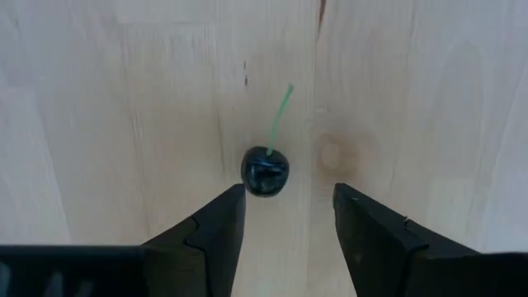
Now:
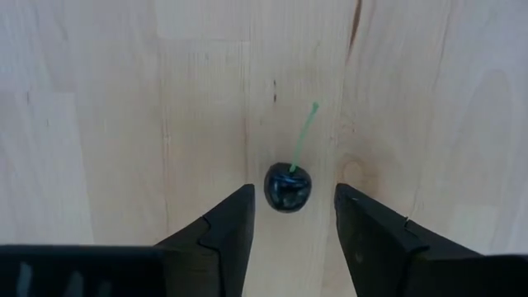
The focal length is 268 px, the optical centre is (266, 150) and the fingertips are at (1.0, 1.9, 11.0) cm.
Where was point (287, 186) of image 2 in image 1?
[265, 170]
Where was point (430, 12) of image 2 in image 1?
out of view
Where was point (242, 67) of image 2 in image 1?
[210, 50]
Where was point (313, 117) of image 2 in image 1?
[289, 99]
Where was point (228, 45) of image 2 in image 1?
[194, 28]
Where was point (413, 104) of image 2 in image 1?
[386, 81]
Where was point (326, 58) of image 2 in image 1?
[296, 37]
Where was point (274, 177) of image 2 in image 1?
[250, 162]
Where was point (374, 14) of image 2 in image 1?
out of view
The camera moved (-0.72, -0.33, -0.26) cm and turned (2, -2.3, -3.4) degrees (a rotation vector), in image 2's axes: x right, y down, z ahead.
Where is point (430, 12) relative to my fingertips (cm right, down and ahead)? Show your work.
In image 1: out of view, so can't triangulate
Depth ≈ 13.2 cm
Right of the camera ≈ 8.2 cm
Down from the camera ≈ -6.9 cm
Offset = (right, down, depth) − fingertips = (8.2, -6.9, 13.2) − (1.0, 1.9, 11.0) = (7.2, -8.8, 2.2) cm
Would closing now pinch that exact spot? no
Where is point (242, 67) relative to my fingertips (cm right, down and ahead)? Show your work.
In image 1: (210, 50)
Lens distortion: small
Without the rotation = (210, 50) rotated by (-2, 2.3, 3.4) degrees = (227, 58)
Shift in x = 227 − 242 = -15 px
Pixels from centre = 227 − 266 = -39 px
Depth = (focal length × move right − pixels from centre × move ahead) ÷ shift = (268 × (-0.72) − (-39) × (-0.26)) ÷ (-15) = (-192.96 − 10.14) ÷ (-15) = -203.1 ÷ (-15) = 13.5 cm
Right of the camera = (x − centre x) × depth ÷ focal length = (242 − 266) × 13.5 ÷ 268 = -1.2 cm
Down from the camera = (y − centre y) × depth ÷ focal length = (67 − 150) × 13.5 ÷ 268 = -4.2 cm
Offset = (right, down, depth) − fingertips = (-1.2, -4.2, 13.5) − (1.0, 1.9, 11.0) = (-2.2, -6.1, 2.5) cm
Would closing now pinch that exact spot? no
